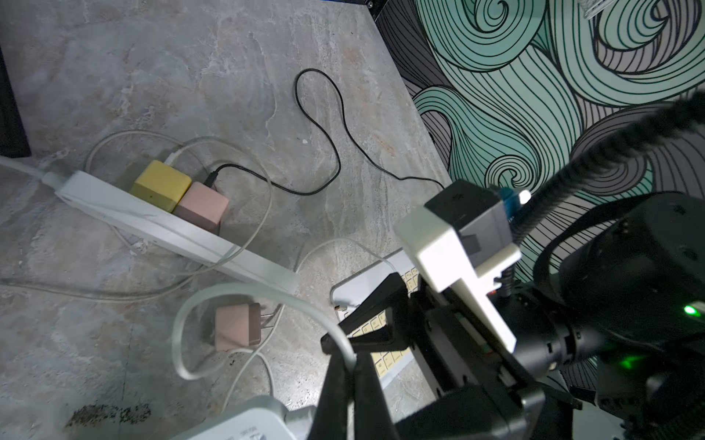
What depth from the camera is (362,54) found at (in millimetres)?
516

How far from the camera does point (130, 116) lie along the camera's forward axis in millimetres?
283

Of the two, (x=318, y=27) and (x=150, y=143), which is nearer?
(x=150, y=143)

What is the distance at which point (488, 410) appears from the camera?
11.8cm

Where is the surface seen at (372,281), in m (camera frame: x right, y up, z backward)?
(0.039, -0.084, -0.384)

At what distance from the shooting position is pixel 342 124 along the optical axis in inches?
17.24

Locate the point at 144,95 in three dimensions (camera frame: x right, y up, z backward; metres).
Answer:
(-0.242, 0.144, -0.295)

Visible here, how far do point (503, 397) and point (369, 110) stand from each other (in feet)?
1.525

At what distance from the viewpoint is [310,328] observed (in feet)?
1.059

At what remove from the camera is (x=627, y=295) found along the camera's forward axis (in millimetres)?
132

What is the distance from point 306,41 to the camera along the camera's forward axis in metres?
0.443

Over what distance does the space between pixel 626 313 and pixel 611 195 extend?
1.490 feet

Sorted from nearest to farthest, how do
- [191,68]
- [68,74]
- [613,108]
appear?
[68,74] < [191,68] < [613,108]

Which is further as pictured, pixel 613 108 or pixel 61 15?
pixel 613 108

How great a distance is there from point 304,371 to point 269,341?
5.8 cm

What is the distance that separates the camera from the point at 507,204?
13.1 centimetres

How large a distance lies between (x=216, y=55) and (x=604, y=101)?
24.11 inches

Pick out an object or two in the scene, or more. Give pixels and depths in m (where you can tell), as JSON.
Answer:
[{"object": "loose pink adapter", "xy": [237, 327], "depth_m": 0.263}, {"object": "power strip", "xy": [172, 229], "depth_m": 0.237}, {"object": "white cable", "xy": [243, 291]}, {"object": "yellow adapter", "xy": [161, 184], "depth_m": 0.256}]
